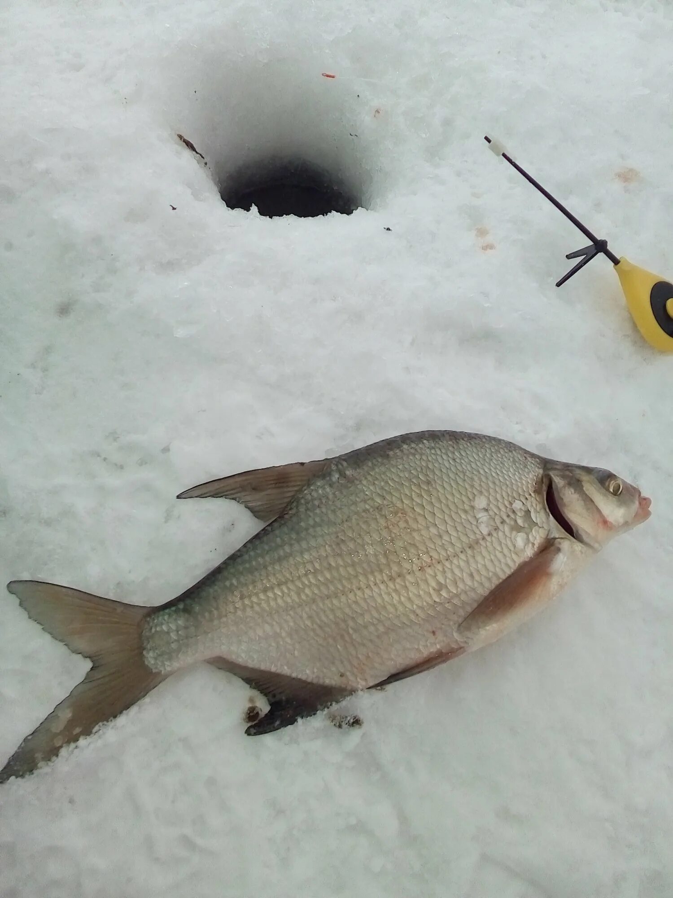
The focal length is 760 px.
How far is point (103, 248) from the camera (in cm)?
60.7
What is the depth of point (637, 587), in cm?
54.3
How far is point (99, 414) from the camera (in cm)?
56.7
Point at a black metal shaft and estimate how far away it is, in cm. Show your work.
Position in the image: (559, 206)
Edges: (485, 136), (618, 262)
Apparent size = sqrt((618 - 485)^2 + (262 - 136)^2) = 183 px
True size ≈ 15.0 cm
Distance = focal length * true size / apparent size = 760 * 15.0 / 183 = 62.3 cm
